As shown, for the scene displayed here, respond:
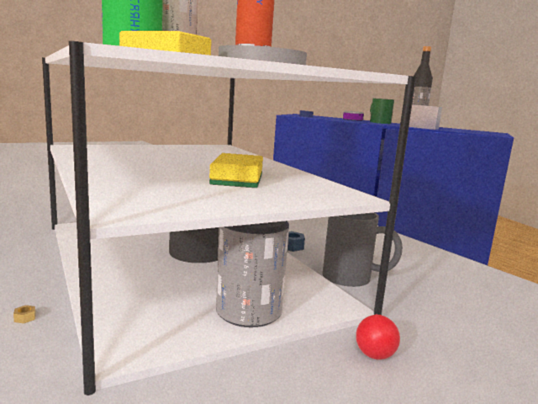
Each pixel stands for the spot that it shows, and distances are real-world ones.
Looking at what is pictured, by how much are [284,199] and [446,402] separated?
23.7 centimetres

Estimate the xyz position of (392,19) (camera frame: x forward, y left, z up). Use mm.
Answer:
(4430, -1247, 1830)

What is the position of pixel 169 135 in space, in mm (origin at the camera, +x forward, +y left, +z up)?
(3905, 883, 585)

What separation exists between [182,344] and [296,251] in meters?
0.322

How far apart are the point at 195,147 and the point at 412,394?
1.777 feet

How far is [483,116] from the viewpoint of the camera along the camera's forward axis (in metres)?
4.355

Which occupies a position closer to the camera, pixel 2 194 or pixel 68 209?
pixel 68 209

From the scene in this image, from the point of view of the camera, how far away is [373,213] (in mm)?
616

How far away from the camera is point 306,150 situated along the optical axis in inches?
69.97

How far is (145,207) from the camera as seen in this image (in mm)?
398

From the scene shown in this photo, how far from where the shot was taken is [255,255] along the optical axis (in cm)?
43.8

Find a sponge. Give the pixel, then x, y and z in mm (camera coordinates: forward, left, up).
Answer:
[236,170], at (498, 37, 36)

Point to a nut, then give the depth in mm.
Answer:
[296,241], 710 mm

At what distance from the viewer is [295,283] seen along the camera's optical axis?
22.72 inches

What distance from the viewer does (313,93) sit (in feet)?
14.154

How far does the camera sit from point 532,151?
3.888 metres

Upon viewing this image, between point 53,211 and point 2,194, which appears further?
point 2,194

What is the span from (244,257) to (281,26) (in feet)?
12.965

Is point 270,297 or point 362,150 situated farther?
point 362,150
